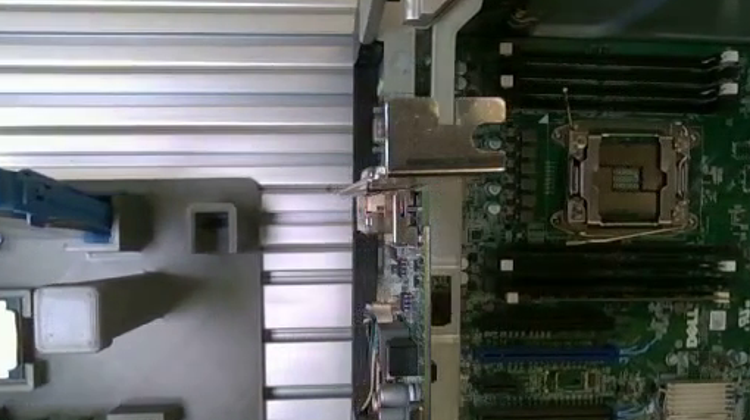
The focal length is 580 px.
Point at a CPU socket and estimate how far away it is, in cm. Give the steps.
Position in the image: (628, 169)
Edges: (568, 179), (687, 179)
Span in the image = 687 - 568 = 119 px
Physical span ≈ 8.1 cm
Distance = focal length × physical span / span in the image = 580 × 8.1 / 119 = 39.5 cm
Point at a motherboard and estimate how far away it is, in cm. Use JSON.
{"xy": [640, 294], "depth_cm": 38.2}
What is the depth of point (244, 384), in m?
0.388
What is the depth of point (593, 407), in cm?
38.4
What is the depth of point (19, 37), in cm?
37.5
